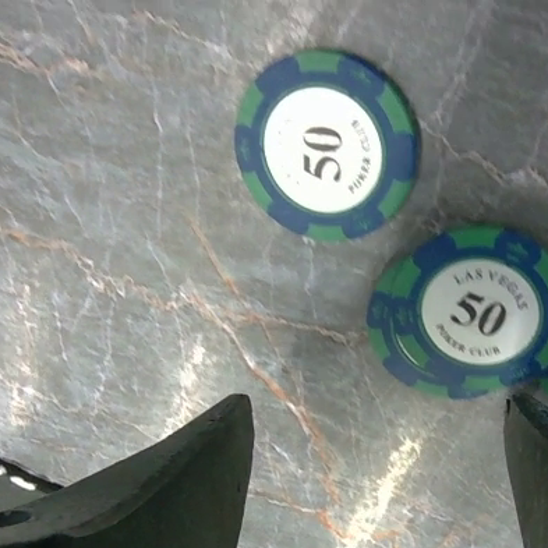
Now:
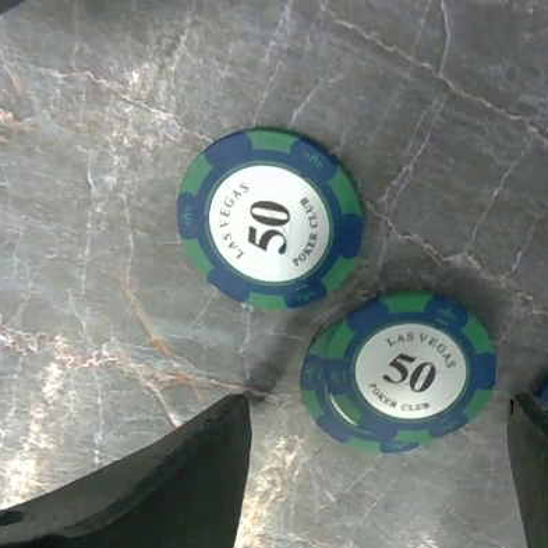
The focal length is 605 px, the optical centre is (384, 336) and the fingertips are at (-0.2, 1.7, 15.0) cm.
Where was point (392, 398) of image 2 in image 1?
[460, 341]
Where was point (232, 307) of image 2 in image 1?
[294, 242]
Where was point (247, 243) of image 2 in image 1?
[302, 172]
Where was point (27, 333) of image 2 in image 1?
[115, 279]
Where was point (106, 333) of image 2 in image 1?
[182, 275]
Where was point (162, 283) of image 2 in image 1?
[228, 221]
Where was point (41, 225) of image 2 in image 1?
[119, 171]
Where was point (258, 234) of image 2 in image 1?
[312, 162]
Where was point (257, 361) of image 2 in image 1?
[322, 299]
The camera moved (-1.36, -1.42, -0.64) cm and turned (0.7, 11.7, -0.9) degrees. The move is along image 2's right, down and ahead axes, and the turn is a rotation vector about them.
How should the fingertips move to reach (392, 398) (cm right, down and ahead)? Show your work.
In image 1: (460, 341)
Lens distortion: small
With the camera's turn undone = (460, 341) rotated by (-0.7, -11.7, 0.9) degrees = (336, 349)
Disparity in x = 336 − 392 = -56 px
Pixels from centre = 336 − 384 = -48 px
Depth = (focal length × move right − pixels from centre × move ahead) / disparity = (605 × (-1.36) − (-48) × (-0.64)) / (-56) = (-822.8 − 30.72) / (-56) = -853.52 / (-56) = 15.2 cm
Right of the camera = (x − centre x) × depth / focal length = (392 − 384) × 15.2 / 605 = 0.2 cm
Down from the camera = (y − centre y) × depth / focal length = (398 − 336) × 15.2 / 605 = 1.6 cm
From the fingertips = (right, down, depth) − fingertips = (0.2, 1.6, 15.2) − (-0.2, 1.7, 15.0) = (0.4, -0.1, 0.2) cm
Would the fingertips close on that exact spot? yes
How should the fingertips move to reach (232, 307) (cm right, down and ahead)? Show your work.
In image 1: (294, 242)
Lens distortion: small
With the camera's turn undone = (294, 242) rotated by (-0.7, -11.7, 0.9) degrees = (164, 242)
Disparity in x = 164 − 232 = -68 px
Pixels from centre = 164 − 384 = -220 px
Depth = (focal length × move right − pixels from centre × move ahead) / disparity = (605 × (-1.36) − (-220) × (-0.64)) / (-68) = (-822.8 − 140.8) / (-68) = -963.6 / (-68) = 14.2 cm
Right of the camera = (x − centre x) × depth / focal length = (232 − 384) × 14.2 / 605 = -3.6 cm
Down from the camera = (y − centre y) × depth / focal length = (307 − 336) × 14.2 / 605 = -0.7 cm
From the fingertips = (right, down, depth) − fingertips = (-3.6, -0.7, 14.2) − (-0.2, 1.7, 15.0) = (-3.4, -2.4, -0.8) cm
Would the fingertips close on that exact spot? no
